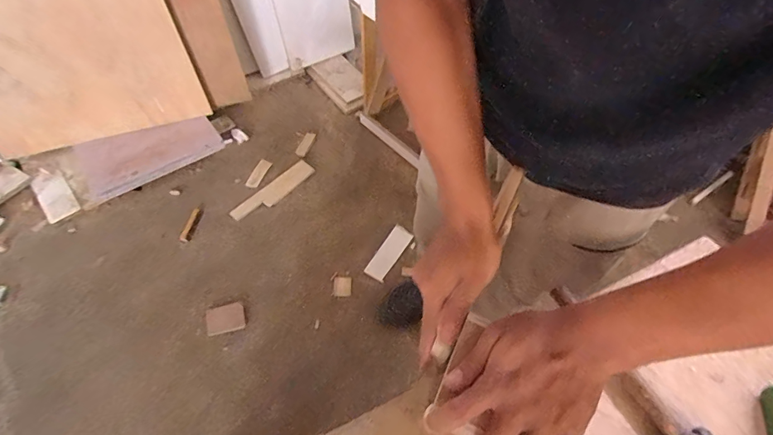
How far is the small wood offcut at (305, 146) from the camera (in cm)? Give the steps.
Opposite edges: (312, 132), (299, 157)
True size: about 10.9 cm
Apparent size = sqrt((312 - 299)^2 + (157 - 132)^2) = 28 px
Focal length: about 410 px
Distance from the camera = focal length * true size / apparent size = 410 * 10.9 / 28 = 159.6 cm
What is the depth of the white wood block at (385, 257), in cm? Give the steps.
Opposite edges: (406, 229), (371, 277)
True size: about 19.6 cm
Apparent size = sqrt((406 - 371)^2 + (277 - 229)^2) = 59 px
Distance from the camera = focal length * true size / apparent size = 410 * 19.6 / 59 = 136.2 cm
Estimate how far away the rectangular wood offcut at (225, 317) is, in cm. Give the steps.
Opposite edges: (205, 324), (245, 314)
True size: about 12.2 cm
Apparent size = sqrt((245 - 205)^2 + (324 - 314)^2) = 41 px
Distance from the camera = focal length * true size / apparent size = 410 * 12.2 / 41 = 122.0 cm
